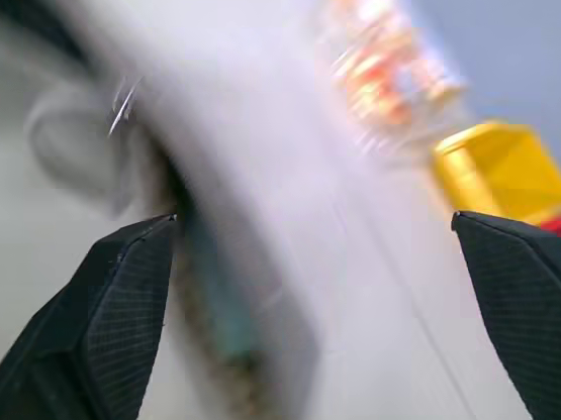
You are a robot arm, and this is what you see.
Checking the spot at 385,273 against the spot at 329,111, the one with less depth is the spot at 385,273.
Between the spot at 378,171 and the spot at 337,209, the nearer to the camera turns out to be the spot at 337,209.
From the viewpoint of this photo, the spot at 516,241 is 0.075m away.
